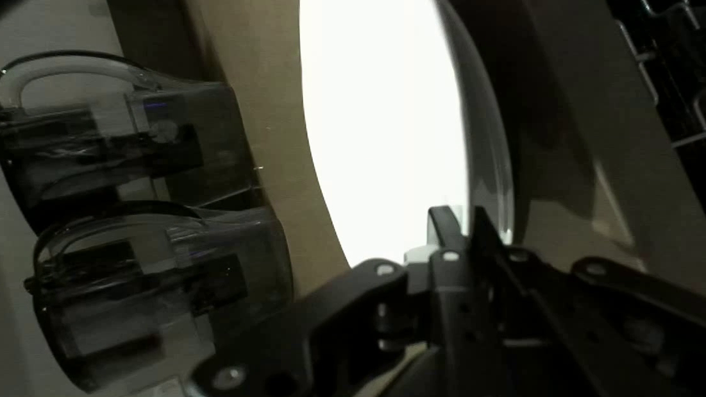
Can you measure the spot at (297, 6) to the spot at (87, 319) in millimeters? -> 387 millimeters.
Assess if the spot at (565, 276) is at a larger distance from the camera than the spot at (242, 237). -> No.
What distance is the spot at (183, 270) from the camera at in millimeters? -> 561 millimeters.
The spot at (565, 276) to the spot at (679, 303), how far in millimeters? -> 26 millimeters.
Depth of the spot at (576, 240) from the viewer in millimeters? -> 169 millimeters.
Let me know whether the spot at (297, 6) is farther from the camera than 200 millimeters. -> Yes.
